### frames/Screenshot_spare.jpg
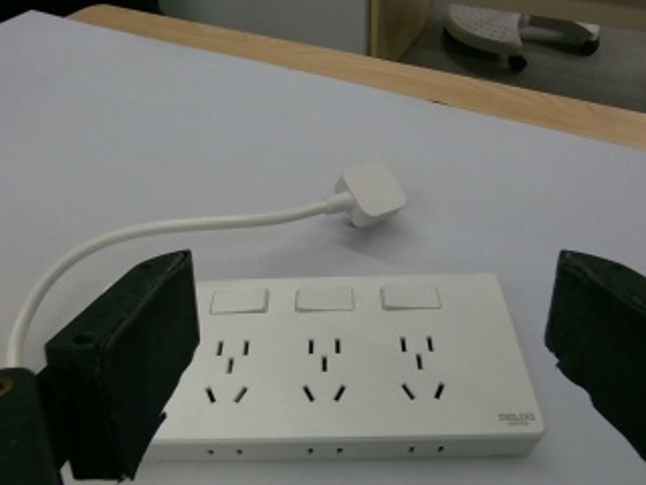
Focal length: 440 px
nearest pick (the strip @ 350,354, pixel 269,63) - The strip @ 350,354
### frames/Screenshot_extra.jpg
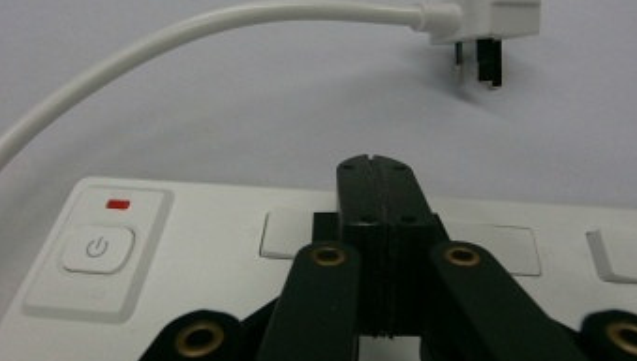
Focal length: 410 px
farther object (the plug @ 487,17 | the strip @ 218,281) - The plug
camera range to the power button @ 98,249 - 11 centimetres
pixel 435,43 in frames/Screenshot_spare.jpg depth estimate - 179 centimetres
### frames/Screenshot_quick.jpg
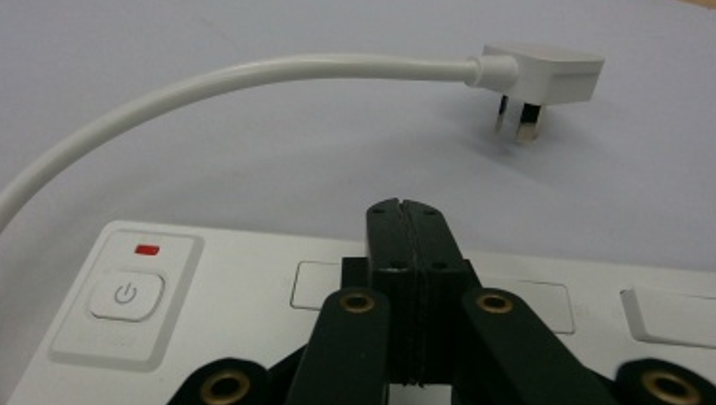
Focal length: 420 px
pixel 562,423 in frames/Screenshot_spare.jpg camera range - 20 centimetres
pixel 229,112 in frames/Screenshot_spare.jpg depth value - 40 centimetres
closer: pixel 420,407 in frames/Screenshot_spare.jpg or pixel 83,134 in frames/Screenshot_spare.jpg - Pixel 420,407 in frames/Screenshot_spare.jpg
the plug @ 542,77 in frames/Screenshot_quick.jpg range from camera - 15 centimetres
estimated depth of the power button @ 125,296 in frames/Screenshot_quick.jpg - 11 centimetres
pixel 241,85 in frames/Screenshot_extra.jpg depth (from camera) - 18 centimetres
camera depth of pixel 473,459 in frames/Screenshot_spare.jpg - 19 centimetres
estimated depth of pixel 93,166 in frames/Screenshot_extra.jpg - 16 centimetres
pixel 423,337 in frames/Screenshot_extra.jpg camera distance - 8 centimetres
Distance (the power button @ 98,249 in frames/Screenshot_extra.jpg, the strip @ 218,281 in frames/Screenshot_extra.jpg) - 3 centimetres
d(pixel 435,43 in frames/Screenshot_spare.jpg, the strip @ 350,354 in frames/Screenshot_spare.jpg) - 186 centimetres
